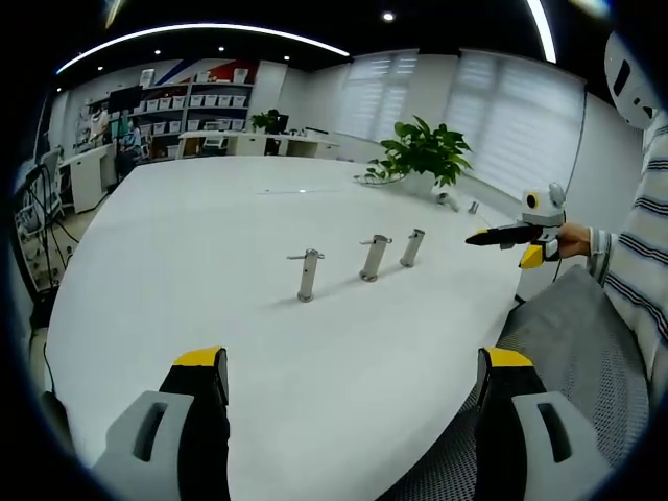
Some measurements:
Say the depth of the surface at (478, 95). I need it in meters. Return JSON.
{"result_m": 1.793}

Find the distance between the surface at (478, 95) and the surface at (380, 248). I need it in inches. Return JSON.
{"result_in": 112.8}

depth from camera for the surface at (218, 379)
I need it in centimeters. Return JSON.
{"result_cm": 7.2}

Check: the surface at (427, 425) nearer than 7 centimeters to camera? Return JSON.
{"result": false}

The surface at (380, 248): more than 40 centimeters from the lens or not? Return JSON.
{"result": false}

